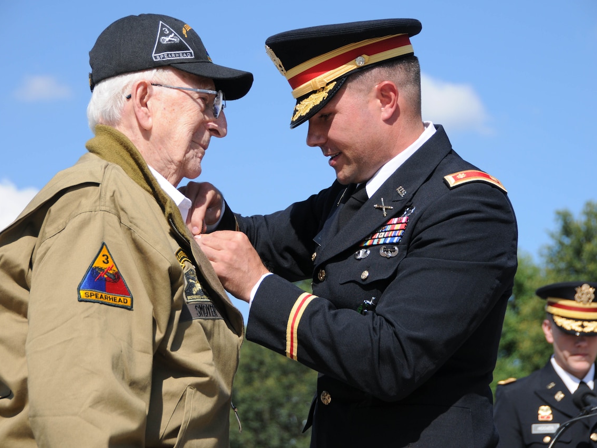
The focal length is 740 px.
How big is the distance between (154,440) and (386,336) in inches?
39.0

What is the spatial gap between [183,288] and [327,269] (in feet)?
3.33

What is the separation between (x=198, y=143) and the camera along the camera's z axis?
3426mm

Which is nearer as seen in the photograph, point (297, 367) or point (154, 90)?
point (154, 90)

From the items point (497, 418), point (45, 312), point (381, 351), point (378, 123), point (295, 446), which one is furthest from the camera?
point (295, 446)

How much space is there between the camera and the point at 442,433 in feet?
10.1

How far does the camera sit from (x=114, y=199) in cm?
256

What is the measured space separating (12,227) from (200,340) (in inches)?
30.4

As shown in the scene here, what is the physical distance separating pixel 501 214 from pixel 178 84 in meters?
1.55

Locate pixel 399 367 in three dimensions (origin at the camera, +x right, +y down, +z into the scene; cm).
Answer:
(40, 57, 294)

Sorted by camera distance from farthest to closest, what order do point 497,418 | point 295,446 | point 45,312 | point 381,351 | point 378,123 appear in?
point 295,446 → point 497,418 → point 378,123 → point 381,351 → point 45,312

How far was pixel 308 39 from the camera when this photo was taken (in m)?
3.65

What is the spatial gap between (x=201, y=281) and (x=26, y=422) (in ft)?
2.85

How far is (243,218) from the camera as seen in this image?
449cm

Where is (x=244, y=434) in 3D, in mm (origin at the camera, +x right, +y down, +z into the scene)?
(-1919, 7472, 26127)

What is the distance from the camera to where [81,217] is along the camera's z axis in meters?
2.44

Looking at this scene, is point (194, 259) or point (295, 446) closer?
point (194, 259)

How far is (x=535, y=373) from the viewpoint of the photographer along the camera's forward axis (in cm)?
740

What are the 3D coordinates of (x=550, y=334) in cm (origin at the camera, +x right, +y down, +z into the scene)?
(262, 115, 764)

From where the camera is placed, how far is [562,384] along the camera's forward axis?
720cm

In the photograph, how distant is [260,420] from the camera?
25.8m

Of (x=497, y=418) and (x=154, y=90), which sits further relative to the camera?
(x=497, y=418)
